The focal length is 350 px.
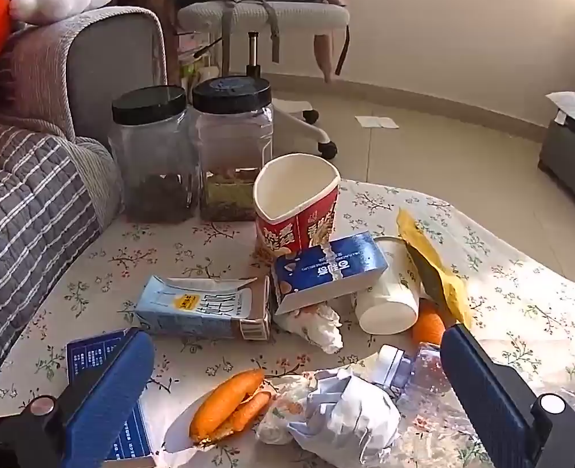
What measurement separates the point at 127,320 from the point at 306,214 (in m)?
0.200

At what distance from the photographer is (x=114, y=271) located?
0.357m

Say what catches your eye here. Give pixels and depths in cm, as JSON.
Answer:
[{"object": "blue box", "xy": [330, 272], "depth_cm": 29.4}, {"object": "yellow wrapper", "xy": [430, 266], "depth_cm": 28.7}, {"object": "crumpled paper wad", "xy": [350, 418], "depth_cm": 18.5}, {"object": "milk carton", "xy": [206, 307], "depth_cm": 29.5}, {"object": "white bottle", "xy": [390, 301], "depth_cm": 27.6}, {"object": "red paper cup", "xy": [298, 209], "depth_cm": 31.1}]

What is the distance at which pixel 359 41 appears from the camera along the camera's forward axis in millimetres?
1507

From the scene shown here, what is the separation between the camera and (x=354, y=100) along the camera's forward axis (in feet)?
5.418

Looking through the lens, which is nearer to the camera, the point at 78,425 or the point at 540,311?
the point at 78,425

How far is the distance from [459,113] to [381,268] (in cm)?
164.1

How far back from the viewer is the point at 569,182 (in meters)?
1.033

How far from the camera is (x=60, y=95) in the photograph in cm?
32.1

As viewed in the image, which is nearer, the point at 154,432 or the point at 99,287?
the point at 154,432

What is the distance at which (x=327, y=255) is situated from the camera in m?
0.314

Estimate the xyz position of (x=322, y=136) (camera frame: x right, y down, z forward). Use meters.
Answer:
(0.110, -0.313, 1.101)

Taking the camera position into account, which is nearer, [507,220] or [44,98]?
[44,98]

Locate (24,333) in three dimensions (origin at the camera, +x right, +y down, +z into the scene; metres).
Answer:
(-0.269, 0.101, 0.277)

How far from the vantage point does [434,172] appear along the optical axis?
110.3 centimetres

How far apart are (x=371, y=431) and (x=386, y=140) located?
1242mm

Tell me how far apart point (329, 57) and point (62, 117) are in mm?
1048

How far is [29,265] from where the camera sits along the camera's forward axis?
11.52 inches
